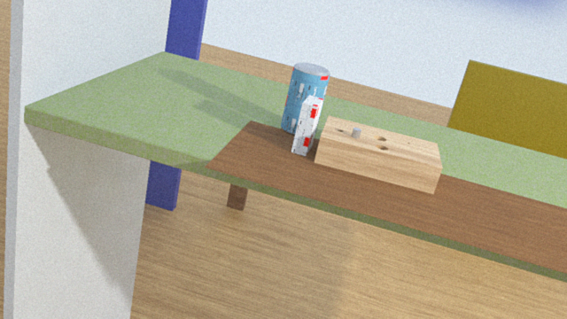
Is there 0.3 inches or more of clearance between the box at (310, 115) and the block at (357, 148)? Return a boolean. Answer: true
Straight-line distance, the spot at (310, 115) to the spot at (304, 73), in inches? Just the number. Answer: 3.8
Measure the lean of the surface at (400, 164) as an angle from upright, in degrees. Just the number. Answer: 0
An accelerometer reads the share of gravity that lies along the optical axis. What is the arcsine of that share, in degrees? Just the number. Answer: 22
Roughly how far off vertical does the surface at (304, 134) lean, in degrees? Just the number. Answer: 0
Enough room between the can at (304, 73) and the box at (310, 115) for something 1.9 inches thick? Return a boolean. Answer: false
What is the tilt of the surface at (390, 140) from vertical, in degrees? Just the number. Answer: 89
